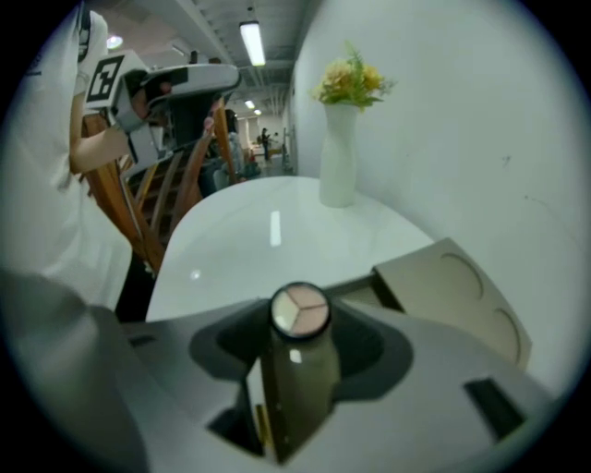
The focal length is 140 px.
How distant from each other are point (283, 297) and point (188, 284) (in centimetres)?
17.7

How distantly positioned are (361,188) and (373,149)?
0.17 metres

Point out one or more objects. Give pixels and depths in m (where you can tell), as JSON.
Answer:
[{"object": "box lid", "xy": [452, 287]}, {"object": "tube", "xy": [300, 311], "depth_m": 0.102}]

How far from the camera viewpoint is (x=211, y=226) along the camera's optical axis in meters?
0.29

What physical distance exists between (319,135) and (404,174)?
109.2 cm

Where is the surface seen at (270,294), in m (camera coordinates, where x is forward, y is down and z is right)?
(0.172, 0.082, -0.038)

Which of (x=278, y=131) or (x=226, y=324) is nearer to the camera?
(x=226, y=324)

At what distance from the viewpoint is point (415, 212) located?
30.4 cm

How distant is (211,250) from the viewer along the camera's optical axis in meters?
0.23

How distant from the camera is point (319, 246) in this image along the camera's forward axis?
0.789 ft

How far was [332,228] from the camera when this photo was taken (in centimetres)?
27.8

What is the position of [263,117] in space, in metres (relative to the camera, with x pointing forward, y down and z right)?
(3.732, -3.775, -1.166)

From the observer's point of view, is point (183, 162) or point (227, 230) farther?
point (183, 162)

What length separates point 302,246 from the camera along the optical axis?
0.24 meters

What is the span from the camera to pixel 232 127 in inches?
100.57

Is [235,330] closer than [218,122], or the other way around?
[235,330]

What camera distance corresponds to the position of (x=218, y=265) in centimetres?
20.7

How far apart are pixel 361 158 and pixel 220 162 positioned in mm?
2040
